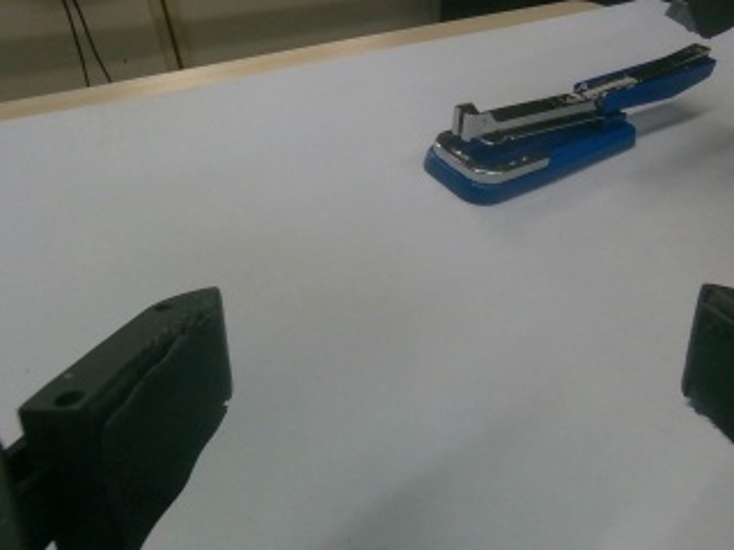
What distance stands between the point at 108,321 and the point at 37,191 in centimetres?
11.8

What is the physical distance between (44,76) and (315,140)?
3.953 ft

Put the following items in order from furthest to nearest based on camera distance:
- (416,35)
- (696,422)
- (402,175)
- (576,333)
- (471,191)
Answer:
(416,35) → (402,175) → (471,191) → (576,333) → (696,422)

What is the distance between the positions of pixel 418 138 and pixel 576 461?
21.7 centimetres

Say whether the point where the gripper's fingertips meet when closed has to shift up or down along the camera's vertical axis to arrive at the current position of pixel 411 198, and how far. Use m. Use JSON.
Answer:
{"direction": "up", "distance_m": 0.048}

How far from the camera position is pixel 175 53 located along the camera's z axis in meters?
1.361

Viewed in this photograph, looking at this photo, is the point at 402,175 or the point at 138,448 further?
the point at 402,175

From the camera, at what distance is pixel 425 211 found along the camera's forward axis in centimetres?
25.3

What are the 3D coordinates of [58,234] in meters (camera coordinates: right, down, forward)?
(-0.145, -0.019, 0.246)

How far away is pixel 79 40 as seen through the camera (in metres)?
1.207

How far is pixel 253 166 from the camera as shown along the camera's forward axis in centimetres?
28.9

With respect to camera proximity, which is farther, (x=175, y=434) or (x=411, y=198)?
(x=411, y=198)

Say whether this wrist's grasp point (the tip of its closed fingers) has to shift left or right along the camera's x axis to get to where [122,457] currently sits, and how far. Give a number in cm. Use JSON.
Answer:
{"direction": "left", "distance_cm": 4.9}

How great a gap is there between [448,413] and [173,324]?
0.112 meters

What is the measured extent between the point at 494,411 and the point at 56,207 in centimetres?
23.6

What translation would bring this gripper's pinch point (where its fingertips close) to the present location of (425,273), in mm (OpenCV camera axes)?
(7, -8, 106)

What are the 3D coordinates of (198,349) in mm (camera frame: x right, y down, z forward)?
(-27, 12, 81)

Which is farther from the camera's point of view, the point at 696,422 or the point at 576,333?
the point at 576,333

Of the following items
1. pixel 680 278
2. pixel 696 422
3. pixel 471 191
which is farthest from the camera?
pixel 471 191

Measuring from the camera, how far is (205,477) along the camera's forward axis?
0.154m

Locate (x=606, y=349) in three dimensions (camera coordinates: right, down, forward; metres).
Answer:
(0.092, 0.029, 0.184)

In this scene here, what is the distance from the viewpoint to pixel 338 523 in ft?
0.466

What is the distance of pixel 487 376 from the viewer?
177 millimetres

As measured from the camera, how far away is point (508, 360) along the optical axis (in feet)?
0.596

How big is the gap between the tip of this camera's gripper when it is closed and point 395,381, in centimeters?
7.2

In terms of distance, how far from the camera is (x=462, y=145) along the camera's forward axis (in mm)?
262

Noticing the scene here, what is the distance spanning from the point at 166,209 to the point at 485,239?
160 mm
